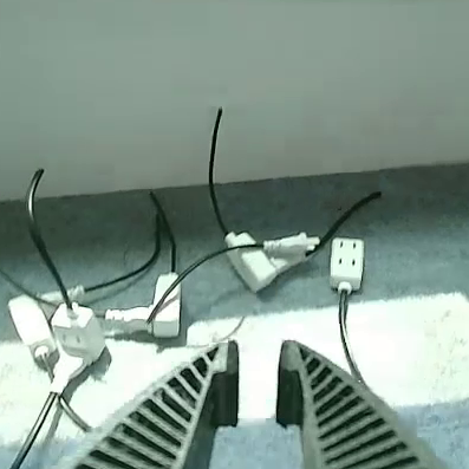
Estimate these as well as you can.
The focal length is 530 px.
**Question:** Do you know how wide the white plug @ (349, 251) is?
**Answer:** 3 cm.

